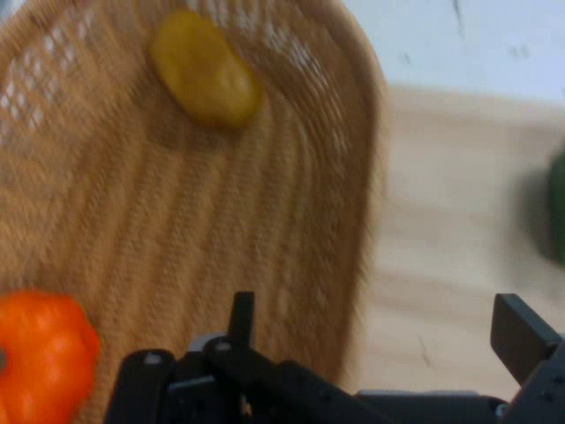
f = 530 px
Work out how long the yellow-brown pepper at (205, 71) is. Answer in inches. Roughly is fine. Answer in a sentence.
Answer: Along its longest axis, the yellow-brown pepper at (205, 71) measures 4 in.
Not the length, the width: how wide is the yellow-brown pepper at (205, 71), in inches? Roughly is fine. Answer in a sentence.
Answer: The yellow-brown pepper at (205, 71) measures 2 in across.
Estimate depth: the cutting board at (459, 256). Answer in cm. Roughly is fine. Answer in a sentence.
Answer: The cutting board at (459, 256) sits 35 cm from the camera.
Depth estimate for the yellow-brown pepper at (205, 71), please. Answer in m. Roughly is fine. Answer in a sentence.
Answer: Relative to the camera, the yellow-brown pepper at (205, 71) sits at a depth of 0.34 m.
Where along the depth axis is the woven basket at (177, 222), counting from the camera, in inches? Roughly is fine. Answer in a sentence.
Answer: The camera is separated from the woven basket at (177, 222) by 15 in.
